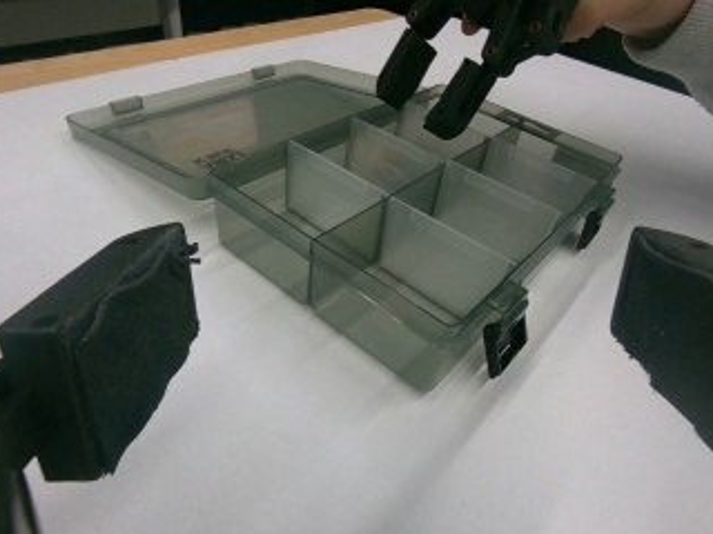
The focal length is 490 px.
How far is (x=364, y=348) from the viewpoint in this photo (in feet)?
0.66

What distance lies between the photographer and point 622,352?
0.22 metres

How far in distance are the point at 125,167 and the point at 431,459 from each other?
0.762 feet

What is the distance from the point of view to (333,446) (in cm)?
16.9

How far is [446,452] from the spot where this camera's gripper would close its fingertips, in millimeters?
91

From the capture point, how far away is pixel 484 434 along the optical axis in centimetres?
17.9

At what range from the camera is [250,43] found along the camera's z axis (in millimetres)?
496

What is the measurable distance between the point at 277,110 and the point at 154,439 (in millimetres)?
263

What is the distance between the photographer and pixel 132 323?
0.07m

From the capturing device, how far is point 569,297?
0.25 m

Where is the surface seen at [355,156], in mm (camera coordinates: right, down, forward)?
(-1, -64, 281)

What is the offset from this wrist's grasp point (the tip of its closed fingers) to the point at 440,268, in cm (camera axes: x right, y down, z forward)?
(2.4, -0.1, 10.4)

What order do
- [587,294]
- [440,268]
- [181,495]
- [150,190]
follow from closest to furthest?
[181,495] → [440,268] → [587,294] → [150,190]

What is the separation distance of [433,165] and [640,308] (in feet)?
0.59

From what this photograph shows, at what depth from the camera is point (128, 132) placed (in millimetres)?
304

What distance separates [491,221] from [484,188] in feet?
0.06

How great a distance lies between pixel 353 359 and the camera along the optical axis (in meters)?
0.20

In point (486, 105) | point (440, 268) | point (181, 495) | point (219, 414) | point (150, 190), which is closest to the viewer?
point (181, 495)

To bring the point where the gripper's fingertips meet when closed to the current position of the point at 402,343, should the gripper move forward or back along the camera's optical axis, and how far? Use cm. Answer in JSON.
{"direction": "forward", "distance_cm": 7.3}

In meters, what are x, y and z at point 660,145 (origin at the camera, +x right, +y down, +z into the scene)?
(0.272, -0.109, 0.422)

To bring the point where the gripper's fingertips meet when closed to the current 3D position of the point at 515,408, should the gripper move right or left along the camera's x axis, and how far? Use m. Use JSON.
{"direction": "right", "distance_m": 0.050}

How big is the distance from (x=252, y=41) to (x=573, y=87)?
34.5 cm

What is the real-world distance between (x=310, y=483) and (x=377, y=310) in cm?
6.4

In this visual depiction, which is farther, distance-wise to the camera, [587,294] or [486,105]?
[486,105]

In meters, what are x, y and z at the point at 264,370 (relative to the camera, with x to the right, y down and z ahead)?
(-0.036, 0.040, 0.189)

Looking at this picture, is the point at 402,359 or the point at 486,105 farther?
the point at 486,105
